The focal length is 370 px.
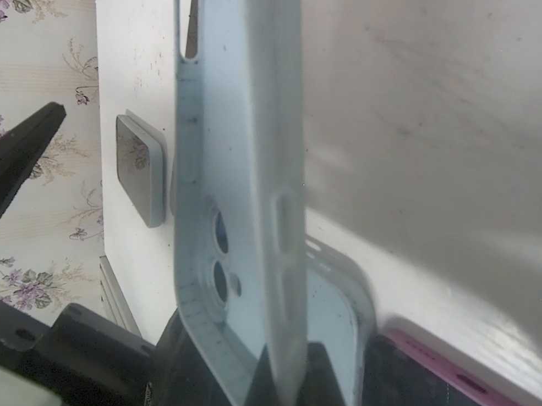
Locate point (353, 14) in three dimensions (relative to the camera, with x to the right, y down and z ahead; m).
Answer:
(0.030, -0.063, 0.123)

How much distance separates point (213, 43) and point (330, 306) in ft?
0.34

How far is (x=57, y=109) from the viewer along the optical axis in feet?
0.55

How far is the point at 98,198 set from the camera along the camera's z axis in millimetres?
664

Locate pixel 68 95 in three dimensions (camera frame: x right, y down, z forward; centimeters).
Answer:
(-32.1, -16.3, 59.0)

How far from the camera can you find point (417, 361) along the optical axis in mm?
117

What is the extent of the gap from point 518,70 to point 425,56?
0.03m

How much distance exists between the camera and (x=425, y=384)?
0.384 feet

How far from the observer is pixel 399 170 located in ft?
0.39

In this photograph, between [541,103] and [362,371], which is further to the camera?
[362,371]

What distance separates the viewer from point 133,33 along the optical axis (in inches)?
14.36

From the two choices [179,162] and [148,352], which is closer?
[179,162]

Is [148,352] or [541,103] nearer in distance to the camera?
[541,103]

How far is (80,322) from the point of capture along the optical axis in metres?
0.18

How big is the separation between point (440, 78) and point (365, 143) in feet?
0.11

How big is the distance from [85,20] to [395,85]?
2.000 ft

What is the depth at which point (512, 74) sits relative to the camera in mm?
85
